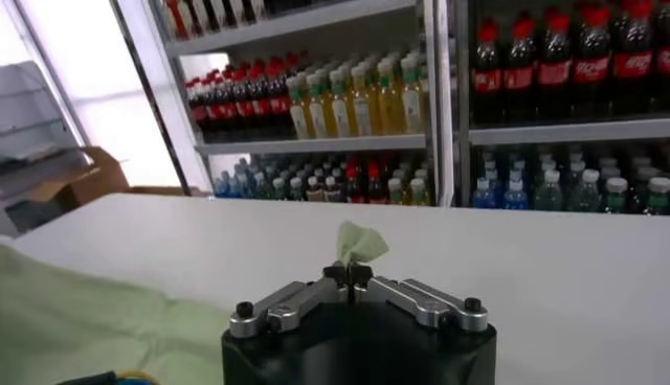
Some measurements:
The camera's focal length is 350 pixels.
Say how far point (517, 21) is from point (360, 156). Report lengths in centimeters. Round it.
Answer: approximately 59 cm
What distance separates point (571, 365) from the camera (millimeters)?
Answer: approximately 248 mm
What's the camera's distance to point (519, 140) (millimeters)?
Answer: approximately 860 mm
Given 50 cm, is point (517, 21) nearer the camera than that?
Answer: no
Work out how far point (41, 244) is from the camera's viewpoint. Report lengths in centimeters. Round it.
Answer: approximately 61 cm
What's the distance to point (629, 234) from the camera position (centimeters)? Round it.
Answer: approximately 35 cm
